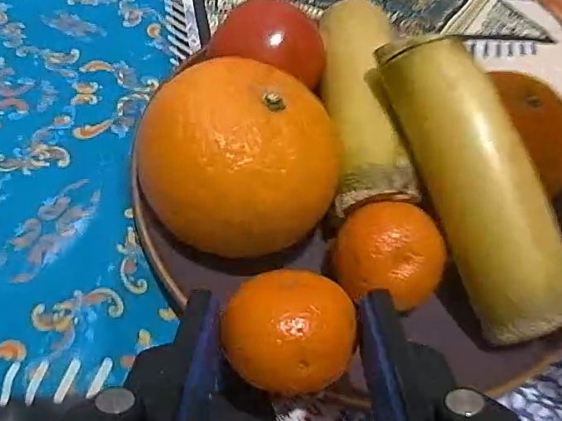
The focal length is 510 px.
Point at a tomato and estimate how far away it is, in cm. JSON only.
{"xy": [271, 39], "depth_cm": 19.3}
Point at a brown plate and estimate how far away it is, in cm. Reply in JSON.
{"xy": [509, 372], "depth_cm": 15.3}
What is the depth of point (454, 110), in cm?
16.3
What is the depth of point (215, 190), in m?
0.143
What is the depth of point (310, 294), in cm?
11.5
